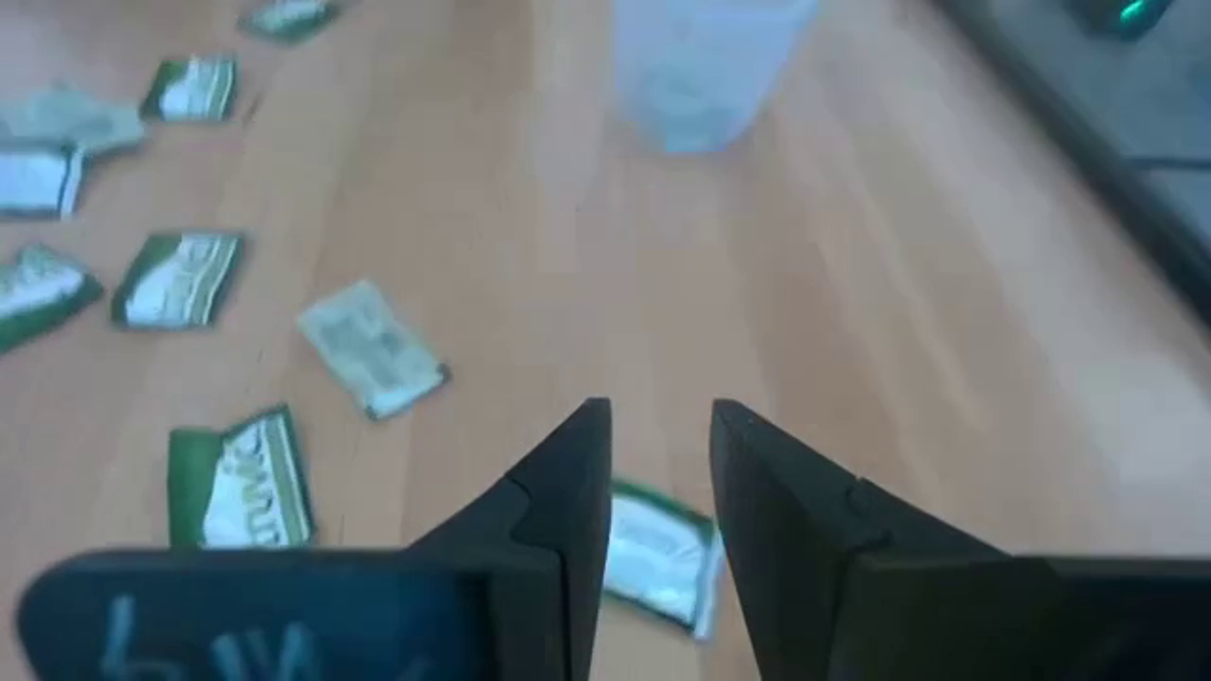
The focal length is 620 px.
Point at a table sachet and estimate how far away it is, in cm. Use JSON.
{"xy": [653, 551], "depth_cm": 20.2}
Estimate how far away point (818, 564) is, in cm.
6.7
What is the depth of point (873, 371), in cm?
26.4
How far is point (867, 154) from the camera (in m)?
0.36
